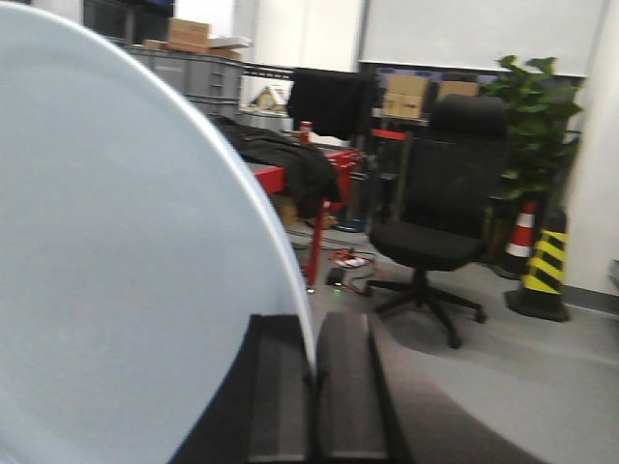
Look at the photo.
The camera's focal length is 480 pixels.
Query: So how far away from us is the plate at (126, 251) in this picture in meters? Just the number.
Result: 0.146
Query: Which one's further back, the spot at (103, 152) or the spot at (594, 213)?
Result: spot at (594, 213)
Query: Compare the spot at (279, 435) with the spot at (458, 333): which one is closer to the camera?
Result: spot at (279, 435)
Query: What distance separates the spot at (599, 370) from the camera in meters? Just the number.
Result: 2.163
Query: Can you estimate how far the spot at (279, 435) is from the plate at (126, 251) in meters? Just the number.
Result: 0.087
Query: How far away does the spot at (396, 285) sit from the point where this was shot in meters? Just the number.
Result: 2.628
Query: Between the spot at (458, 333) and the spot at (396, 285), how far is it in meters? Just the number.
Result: 0.407
